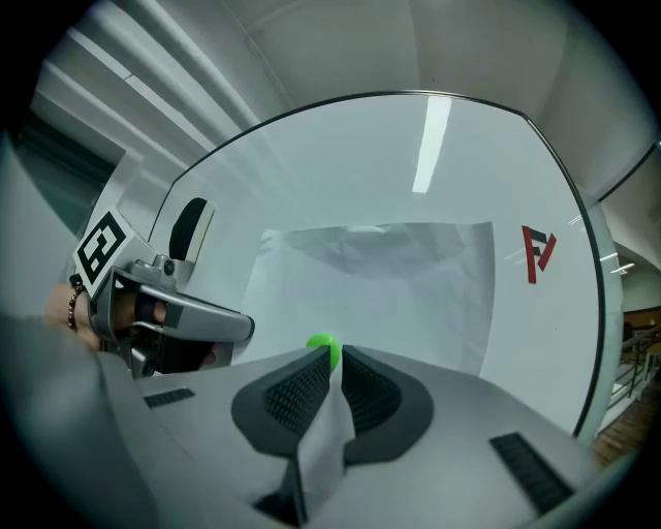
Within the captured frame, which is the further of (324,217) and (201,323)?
(324,217)

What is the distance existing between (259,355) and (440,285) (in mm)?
178

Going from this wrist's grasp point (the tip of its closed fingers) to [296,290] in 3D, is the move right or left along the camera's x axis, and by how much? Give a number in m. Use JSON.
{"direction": "left", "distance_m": 0.026}

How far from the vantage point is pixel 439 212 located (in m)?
0.123

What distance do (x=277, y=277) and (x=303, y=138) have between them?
22.8cm

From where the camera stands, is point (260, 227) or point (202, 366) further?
point (260, 227)

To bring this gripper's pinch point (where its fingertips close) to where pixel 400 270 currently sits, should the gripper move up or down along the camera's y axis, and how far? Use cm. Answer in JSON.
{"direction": "up", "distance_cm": 4.9}

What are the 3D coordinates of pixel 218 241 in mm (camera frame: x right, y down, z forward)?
(-173, -37, 206)

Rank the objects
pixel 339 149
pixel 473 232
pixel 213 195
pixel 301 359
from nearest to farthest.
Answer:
pixel 301 359
pixel 473 232
pixel 339 149
pixel 213 195

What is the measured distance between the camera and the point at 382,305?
4.65 inches

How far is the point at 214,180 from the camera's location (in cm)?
27.8

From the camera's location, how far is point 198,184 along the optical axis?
12.36 inches

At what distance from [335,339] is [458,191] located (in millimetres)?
181

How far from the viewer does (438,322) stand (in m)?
0.102

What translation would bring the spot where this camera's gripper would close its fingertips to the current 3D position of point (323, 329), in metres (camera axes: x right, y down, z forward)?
(0.000, 0.001, 0.020)

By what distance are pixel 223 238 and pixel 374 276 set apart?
0.216m

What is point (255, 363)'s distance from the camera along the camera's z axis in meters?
0.070

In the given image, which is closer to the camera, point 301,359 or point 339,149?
point 301,359

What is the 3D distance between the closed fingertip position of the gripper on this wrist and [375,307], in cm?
4.7

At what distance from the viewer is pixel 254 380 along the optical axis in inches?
2.08

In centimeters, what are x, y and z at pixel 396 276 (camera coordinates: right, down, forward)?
(5.2, 0.9, 12.1)

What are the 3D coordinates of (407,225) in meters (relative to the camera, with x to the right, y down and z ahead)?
(0.067, -0.035, 0.129)

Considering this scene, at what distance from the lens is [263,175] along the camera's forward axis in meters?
0.214

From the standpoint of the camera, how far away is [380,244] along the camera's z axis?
0.132m

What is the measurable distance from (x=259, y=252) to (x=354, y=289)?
0.383ft

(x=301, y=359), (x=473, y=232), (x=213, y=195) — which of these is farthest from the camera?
(x=213, y=195)

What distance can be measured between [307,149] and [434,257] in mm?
224
